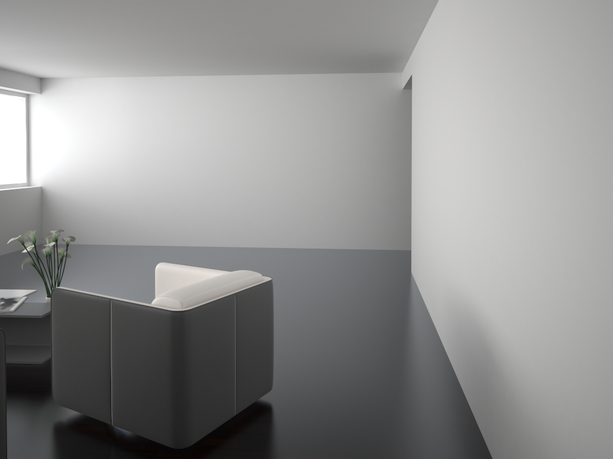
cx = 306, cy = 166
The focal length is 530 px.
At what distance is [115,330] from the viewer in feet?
8.12

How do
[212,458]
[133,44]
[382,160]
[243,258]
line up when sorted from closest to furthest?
1. [212,458]
2. [133,44]
3. [243,258]
4. [382,160]

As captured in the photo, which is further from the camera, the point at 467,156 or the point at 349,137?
the point at 349,137

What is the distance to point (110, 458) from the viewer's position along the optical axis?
2328 millimetres

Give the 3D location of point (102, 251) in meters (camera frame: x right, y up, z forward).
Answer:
(-2.83, -1.19, 7.31)

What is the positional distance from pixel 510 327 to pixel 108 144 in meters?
6.96

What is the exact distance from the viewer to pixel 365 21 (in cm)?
456

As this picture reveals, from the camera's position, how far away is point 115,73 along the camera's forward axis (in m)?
7.43

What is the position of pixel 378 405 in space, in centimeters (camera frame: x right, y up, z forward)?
(39, -128, 282)

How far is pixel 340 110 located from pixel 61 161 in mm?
4258

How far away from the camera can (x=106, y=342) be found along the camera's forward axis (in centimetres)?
251

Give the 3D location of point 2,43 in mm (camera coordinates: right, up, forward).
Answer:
(-3159, 1275, 5481)

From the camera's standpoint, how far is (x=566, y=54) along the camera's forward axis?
150 centimetres

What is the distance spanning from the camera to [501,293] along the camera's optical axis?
217 cm

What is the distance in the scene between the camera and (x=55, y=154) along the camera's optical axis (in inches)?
312

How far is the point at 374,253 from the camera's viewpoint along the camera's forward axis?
716 cm

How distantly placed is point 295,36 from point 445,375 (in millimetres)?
3344

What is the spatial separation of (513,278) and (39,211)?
7.60m

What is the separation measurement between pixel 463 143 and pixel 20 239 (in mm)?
3056

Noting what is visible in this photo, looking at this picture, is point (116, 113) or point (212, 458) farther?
point (116, 113)

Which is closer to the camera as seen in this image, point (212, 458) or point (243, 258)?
point (212, 458)

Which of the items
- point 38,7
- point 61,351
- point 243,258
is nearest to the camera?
point 61,351

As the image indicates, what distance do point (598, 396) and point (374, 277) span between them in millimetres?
4550
